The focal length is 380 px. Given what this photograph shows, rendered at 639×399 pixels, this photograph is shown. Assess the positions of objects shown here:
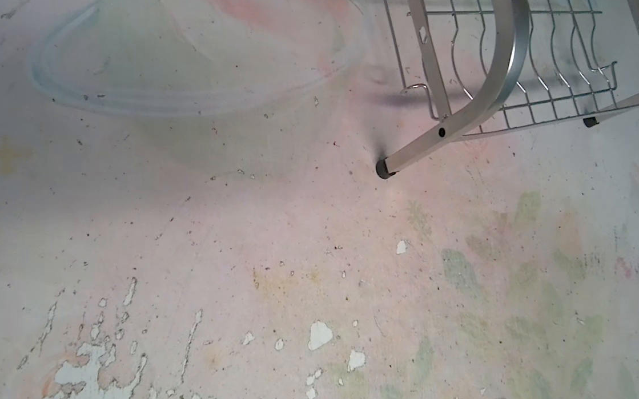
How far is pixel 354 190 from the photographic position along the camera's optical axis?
12.52 inches

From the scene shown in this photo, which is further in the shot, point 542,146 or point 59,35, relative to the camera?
point 542,146

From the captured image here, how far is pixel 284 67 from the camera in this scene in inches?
12.16

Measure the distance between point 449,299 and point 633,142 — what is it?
0.365m

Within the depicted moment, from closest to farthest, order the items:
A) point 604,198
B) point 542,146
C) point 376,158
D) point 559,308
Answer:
point 376,158 → point 559,308 → point 542,146 → point 604,198

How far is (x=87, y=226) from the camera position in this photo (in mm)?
233

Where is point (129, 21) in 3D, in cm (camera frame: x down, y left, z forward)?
(-11.7, 13.4, 26.3)

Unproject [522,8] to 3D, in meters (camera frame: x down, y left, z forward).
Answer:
(-0.093, -0.105, 0.202)

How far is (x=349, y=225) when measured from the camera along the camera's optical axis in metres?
0.310

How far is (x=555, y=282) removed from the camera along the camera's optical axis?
0.397 metres

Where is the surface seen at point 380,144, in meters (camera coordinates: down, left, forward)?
(-0.044, -0.052, 0.336)

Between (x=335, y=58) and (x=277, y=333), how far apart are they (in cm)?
21.5

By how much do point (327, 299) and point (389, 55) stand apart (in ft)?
0.707

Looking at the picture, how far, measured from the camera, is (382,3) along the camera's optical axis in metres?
0.365

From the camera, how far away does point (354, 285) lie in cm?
30.4

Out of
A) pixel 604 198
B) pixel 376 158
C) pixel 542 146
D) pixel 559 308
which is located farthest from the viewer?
pixel 604 198

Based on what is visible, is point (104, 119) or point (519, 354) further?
point (519, 354)

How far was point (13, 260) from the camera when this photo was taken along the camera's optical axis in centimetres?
21.5

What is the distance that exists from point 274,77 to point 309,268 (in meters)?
0.143

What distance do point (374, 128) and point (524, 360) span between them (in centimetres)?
24.3

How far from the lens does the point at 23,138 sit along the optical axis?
226mm

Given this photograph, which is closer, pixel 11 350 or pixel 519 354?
pixel 11 350

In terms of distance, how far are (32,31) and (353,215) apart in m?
0.251
